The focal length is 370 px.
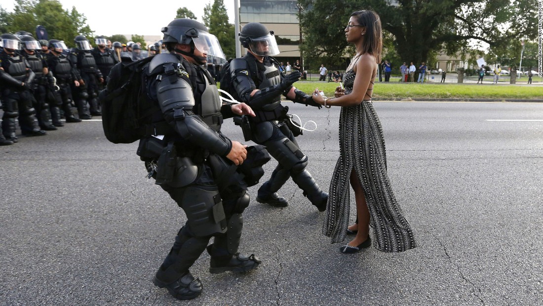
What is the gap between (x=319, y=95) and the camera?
290 cm

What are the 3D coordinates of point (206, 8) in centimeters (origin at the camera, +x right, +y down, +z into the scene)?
(-935, -2075, 5316)

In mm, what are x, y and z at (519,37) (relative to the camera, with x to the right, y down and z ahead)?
(20492, -9502, 30500)

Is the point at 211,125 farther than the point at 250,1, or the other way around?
the point at 250,1

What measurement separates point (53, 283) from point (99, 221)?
104 cm

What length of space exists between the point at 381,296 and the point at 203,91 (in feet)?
5.62

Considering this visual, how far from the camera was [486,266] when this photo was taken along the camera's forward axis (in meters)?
2.67

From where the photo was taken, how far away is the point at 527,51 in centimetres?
3891

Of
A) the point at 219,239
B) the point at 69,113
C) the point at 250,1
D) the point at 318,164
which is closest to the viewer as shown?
the point at 219,239

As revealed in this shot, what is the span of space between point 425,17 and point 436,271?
3276 centimetres

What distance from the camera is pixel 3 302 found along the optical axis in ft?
7.64

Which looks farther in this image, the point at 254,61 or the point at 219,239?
the point at 254,61

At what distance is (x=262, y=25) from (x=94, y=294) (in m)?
2.60

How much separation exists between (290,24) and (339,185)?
6185 centimetres

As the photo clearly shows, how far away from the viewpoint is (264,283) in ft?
8.27

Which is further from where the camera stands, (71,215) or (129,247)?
(71,215)

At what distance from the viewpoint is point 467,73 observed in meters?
33.6

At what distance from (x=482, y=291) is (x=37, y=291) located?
2.90m

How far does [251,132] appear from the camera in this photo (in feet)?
11.7

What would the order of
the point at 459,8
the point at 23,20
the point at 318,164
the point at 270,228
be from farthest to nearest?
the point at 23,20 → the point at 459,8 → the point at 318,164 → the point at 270,228

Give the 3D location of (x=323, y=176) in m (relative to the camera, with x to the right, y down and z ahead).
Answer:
(0.68, 0.31, 4.88)

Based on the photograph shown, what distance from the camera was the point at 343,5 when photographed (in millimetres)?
32062

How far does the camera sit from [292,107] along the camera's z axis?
11938mm
